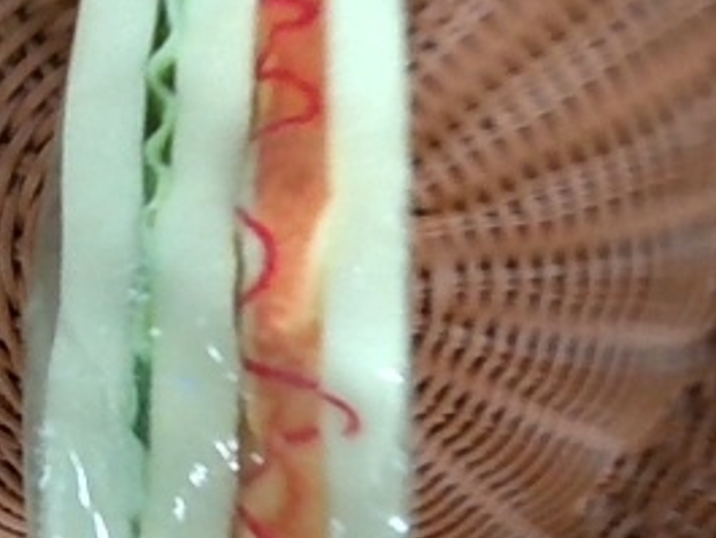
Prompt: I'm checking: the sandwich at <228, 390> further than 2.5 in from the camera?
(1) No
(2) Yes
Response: 2

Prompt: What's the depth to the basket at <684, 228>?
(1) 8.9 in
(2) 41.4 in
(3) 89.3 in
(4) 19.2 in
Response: 1

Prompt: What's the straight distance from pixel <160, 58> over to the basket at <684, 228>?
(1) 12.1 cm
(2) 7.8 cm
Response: 1

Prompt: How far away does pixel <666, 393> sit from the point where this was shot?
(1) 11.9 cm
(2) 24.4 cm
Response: 2

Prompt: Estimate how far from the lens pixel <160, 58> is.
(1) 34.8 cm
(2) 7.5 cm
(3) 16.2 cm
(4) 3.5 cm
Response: 3

